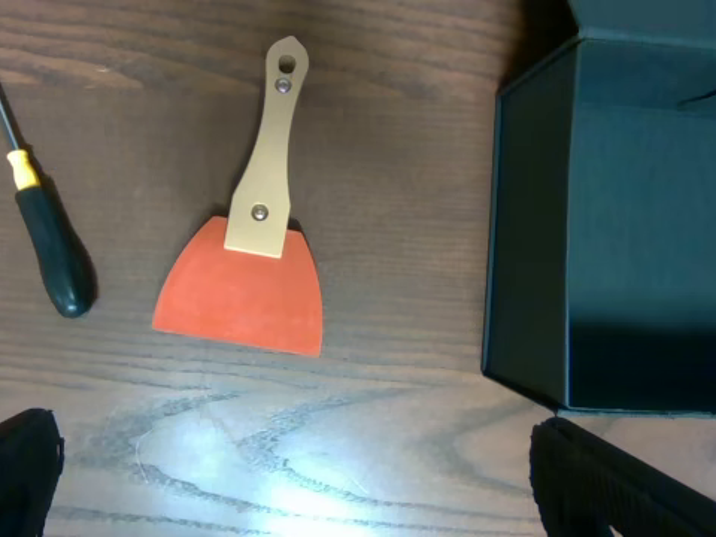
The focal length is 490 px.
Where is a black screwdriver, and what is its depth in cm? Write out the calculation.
Location: (42, 224)
Opposite edges: (15, 199), (54, 186)
Size in pixels = sqrt((54 - 15)^2 + (199 - 186)^2) = 41 px
Actual size: about 2.3 cm
Depth = focal length * actual size / size in pixels = 490 * 2.3 / 41 = 27.5 cm
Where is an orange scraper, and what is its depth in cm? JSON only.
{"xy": [251, 269], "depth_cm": 27.8}
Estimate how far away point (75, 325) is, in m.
0.28
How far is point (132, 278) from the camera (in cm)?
28.7
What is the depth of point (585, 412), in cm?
22.6
